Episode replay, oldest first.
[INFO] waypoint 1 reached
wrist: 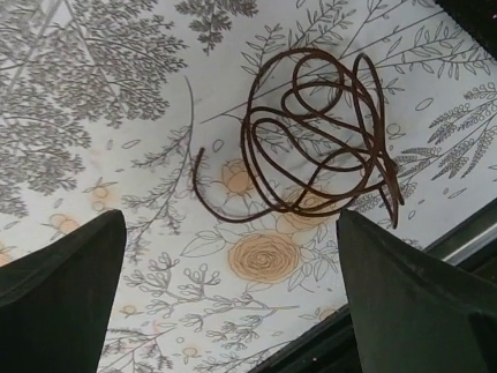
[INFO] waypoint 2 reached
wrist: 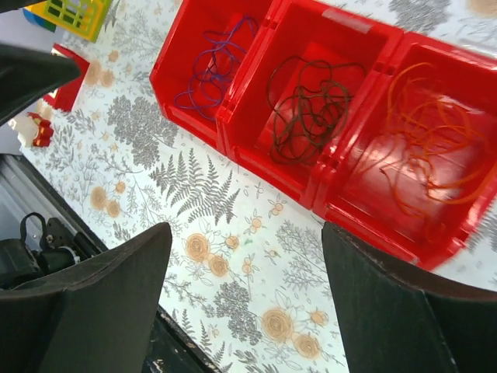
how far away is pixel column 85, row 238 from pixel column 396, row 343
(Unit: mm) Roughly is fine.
564 millimeters
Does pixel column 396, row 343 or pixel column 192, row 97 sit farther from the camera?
pixel column 192, row 97
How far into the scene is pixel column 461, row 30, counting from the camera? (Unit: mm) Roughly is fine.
296 millimeters
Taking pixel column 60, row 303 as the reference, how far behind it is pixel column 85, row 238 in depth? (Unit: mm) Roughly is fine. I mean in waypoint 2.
471 millimeters
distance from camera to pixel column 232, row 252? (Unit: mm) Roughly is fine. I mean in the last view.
402 millimeters
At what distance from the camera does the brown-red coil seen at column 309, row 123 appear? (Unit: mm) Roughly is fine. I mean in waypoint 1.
199 millimeters
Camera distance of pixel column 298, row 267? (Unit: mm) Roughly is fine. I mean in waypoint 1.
254 millimeters
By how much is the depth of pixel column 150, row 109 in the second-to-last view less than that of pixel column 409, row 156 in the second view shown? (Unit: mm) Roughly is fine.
121 millimeters
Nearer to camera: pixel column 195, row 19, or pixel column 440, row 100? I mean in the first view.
pixel column 195, row 19
